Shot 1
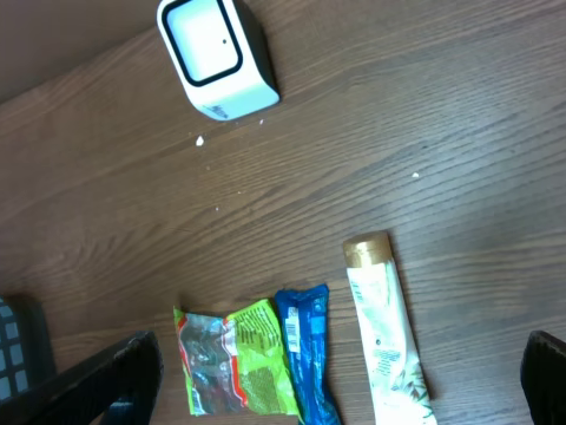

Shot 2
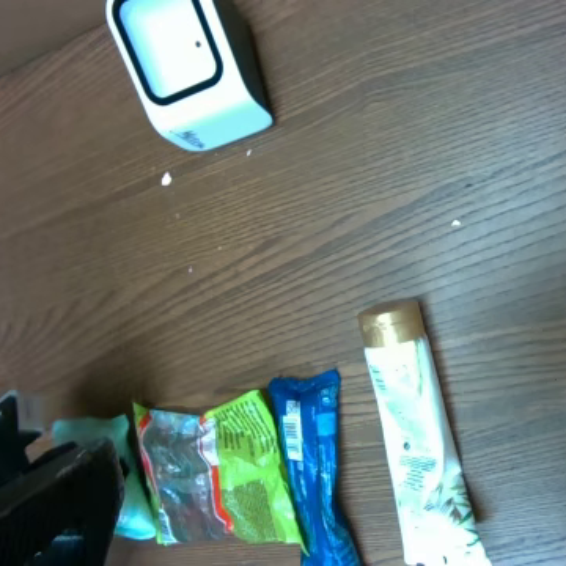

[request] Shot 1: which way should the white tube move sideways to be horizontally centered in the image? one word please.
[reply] Left
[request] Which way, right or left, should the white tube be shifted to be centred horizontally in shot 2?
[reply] Left
